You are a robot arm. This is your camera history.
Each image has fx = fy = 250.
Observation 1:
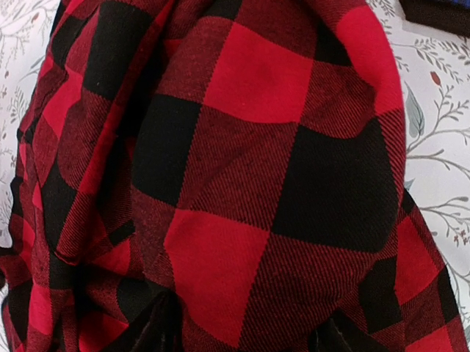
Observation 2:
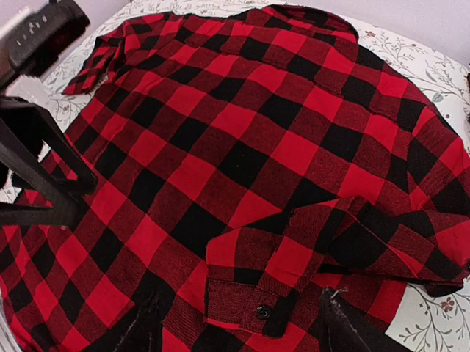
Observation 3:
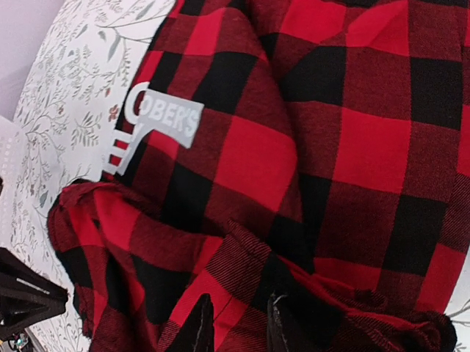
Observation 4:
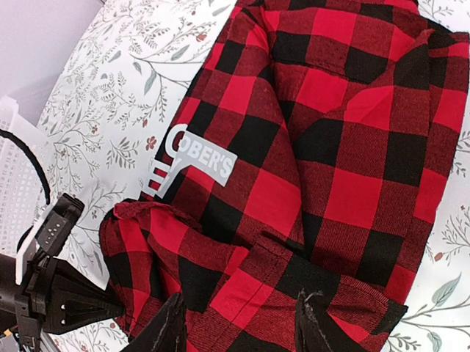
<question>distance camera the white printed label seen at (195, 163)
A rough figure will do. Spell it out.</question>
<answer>Two hundred thirty-one millimetres</answer>
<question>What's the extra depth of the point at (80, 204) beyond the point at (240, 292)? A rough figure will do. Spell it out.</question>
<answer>Twenty-six millimetres</answer>
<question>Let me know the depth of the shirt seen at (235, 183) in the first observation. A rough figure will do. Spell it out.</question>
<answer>Eighty millimetres</answer>
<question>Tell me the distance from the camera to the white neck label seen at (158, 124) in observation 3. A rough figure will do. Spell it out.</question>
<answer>One hundred seventy-three millimetres</answer>
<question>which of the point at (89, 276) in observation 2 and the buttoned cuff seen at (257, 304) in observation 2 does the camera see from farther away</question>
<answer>The point at (89, 276) in observation 2</answer>
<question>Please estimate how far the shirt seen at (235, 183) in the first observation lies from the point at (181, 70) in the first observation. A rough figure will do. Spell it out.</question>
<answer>Forty-eight millimetres</answer>
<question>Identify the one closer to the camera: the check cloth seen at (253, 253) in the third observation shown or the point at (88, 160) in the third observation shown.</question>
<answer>The check cloth seen at (253, 253) in the third observation shown</answer>
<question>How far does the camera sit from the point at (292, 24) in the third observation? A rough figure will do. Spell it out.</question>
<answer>One hundred forty-one millimetres</answer>
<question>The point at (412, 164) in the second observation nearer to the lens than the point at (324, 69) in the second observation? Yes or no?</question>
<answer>Yes</answer>
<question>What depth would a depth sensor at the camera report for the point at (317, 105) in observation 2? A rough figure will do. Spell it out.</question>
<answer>Two hundred seventy-two millimetres</answer>
